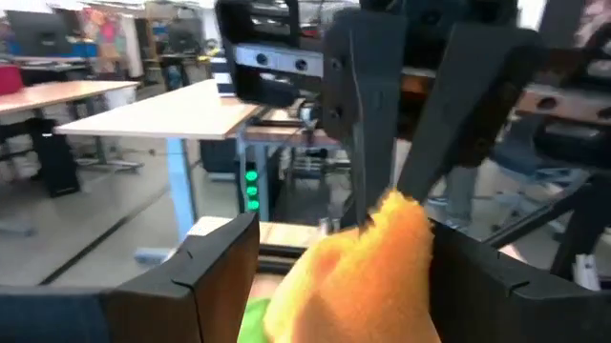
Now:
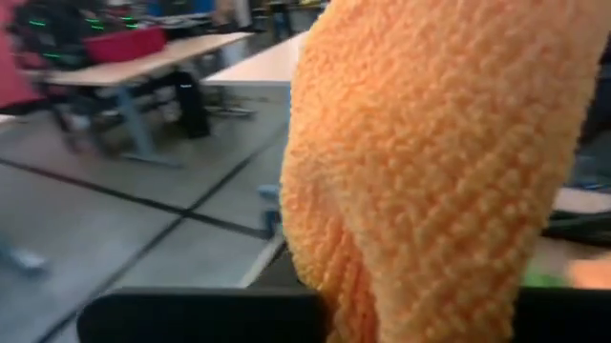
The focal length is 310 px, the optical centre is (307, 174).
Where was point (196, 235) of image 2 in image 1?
hidden
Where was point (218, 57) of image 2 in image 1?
[100, 105]
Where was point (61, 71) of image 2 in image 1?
out of view
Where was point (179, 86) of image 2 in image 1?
[38, 135]
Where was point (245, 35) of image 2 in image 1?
[130, 84]
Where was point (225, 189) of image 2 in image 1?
[92, 256]
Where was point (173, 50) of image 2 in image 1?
[32, 94]
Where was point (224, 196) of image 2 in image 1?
[89, 266]
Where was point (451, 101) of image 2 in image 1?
out of view
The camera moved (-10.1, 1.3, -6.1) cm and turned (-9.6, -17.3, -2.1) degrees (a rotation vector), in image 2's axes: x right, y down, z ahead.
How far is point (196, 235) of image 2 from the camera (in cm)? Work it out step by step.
Same point in image 1: hidden, so can't triangulate
Estimated depth: about 200.5 cm
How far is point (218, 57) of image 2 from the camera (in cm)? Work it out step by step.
Same point in image 1: (100, 105)
Lens distortion: small
Corrected for the turn = (100, 105) rotated by (9.6, 17.3, 2.1) degrees = (212, 56)
Parallax in x = 212 - 218 = -6 px, too small to triangulate
Estimated depth: about 373.4 cm
